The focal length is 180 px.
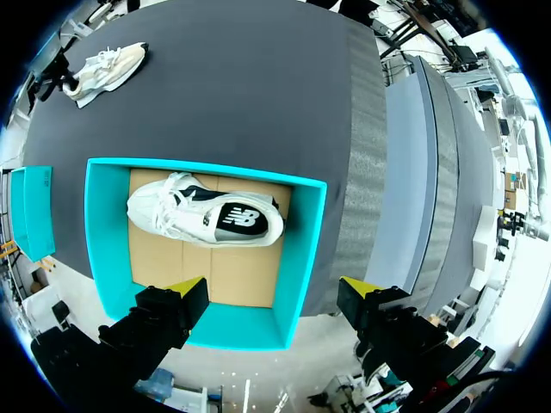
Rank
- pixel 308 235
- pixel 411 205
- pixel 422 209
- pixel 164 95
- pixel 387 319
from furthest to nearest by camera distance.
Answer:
pixel 411 205, pixel 422 209, pixel 164 95, pixel 308 235, pixel 387 319

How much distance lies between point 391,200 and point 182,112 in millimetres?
846

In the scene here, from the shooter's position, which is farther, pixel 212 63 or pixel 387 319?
pixel 212 63

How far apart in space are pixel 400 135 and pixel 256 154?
723 mm

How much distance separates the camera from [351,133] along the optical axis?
37.1 cm

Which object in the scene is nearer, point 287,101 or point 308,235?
point 308,235

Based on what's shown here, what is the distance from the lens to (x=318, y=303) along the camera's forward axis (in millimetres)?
420

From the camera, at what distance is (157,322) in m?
0.051

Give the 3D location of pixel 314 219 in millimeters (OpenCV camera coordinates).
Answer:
(55, 12, 242)

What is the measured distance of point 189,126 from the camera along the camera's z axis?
0.311 m

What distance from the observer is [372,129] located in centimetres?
38.0

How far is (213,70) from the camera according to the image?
0.298 m

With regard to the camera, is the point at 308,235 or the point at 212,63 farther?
the point at 212,63

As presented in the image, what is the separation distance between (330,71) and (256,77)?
189mm

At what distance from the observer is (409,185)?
0.605 m

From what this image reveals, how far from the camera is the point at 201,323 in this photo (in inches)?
11.47

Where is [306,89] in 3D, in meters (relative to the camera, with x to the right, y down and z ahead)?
(0.073, -0.274, 0.338)

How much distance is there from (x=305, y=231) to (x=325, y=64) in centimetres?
41.2

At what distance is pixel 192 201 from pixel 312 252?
0.611 ft

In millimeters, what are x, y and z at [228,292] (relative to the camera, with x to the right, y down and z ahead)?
(-101, 180, 368)

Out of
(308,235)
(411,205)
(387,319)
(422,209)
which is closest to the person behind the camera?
(387,319)

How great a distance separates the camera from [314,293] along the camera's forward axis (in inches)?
16.28

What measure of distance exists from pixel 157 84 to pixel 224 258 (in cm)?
43.1
